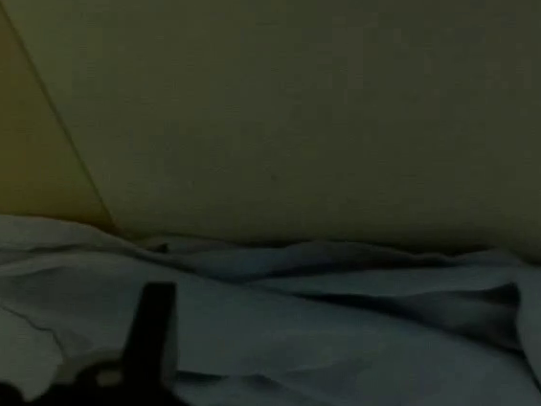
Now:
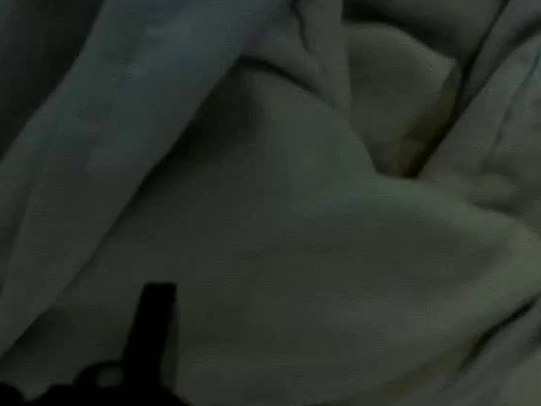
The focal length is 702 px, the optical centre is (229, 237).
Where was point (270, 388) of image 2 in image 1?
out of view
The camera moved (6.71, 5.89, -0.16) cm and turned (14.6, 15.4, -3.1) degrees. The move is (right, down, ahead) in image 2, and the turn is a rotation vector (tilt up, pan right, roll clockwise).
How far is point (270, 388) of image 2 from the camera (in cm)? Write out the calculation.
Same point in image 1: out of view, so can't triangulate
Depth ≈ 20.1 cm
